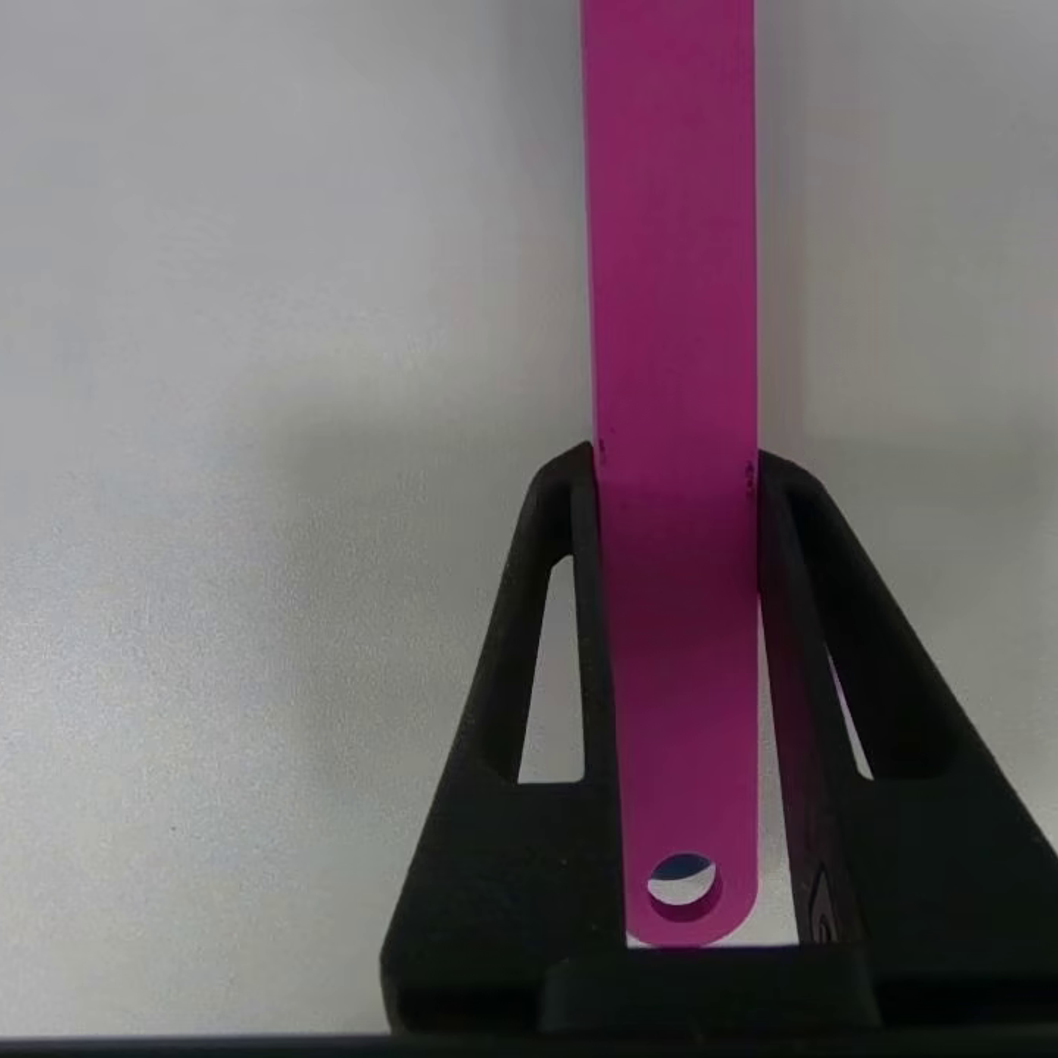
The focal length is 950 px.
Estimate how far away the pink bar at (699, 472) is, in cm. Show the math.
Physical span ≈ 1.9 cm
Opposite edges: (596, 474), (758, 472)
Span in pixels = √((758 - 596)² + (474 - 472)²) = 162 px
Depth = focal length · physical span / span in pixels = 950 · 1.9 / 162 = 11.1 cm
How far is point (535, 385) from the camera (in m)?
0.123
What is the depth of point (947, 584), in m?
0.127
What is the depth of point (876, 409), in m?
0.123
